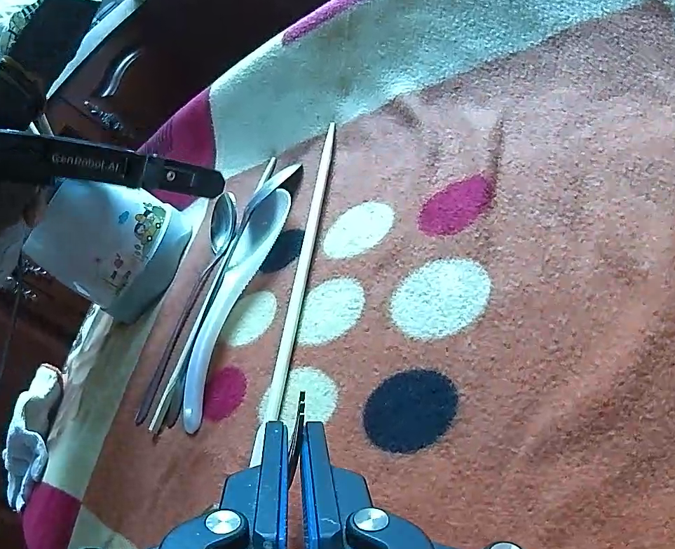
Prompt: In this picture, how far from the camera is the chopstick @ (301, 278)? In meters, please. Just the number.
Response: 0.20

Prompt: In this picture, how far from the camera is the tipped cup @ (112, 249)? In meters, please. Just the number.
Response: 0.28

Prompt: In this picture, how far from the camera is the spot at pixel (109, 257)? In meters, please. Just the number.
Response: 0.28

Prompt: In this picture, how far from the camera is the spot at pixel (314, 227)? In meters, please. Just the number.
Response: 0.22

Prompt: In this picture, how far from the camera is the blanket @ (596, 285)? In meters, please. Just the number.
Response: 0.11

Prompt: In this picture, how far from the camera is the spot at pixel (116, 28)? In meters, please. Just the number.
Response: 0.88

